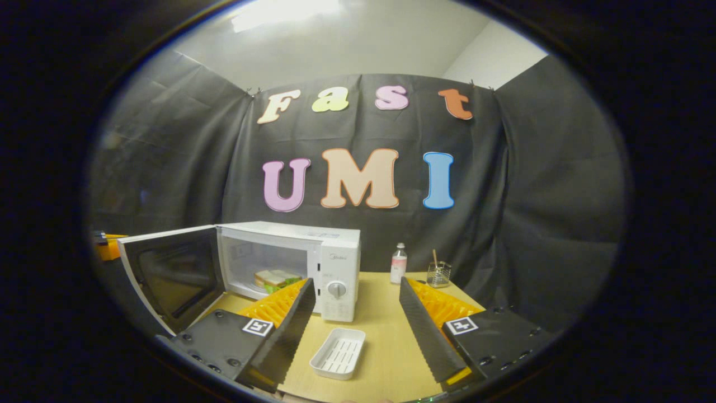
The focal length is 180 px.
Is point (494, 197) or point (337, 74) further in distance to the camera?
point (337, 74)

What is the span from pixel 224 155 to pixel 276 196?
51.1 cm

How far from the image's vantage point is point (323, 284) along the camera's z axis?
35.6cm

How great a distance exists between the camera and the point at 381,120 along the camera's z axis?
0.836 meters

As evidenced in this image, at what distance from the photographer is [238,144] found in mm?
919

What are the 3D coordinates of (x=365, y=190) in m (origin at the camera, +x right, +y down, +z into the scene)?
(0.027, -0.082, 0.819)

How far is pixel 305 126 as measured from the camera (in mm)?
875

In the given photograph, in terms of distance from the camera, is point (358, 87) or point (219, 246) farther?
point (358, 87)

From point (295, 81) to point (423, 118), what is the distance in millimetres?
971

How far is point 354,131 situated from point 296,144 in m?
0.317

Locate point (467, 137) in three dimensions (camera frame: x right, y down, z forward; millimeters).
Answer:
(589, -422, 784)

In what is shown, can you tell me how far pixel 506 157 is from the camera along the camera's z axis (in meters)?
0.722

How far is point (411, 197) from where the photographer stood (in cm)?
80.8

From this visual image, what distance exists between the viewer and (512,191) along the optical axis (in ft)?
2.272

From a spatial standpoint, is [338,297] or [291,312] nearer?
[291,312]

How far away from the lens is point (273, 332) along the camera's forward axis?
2.40 inches

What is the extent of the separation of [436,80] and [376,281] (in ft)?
4.536
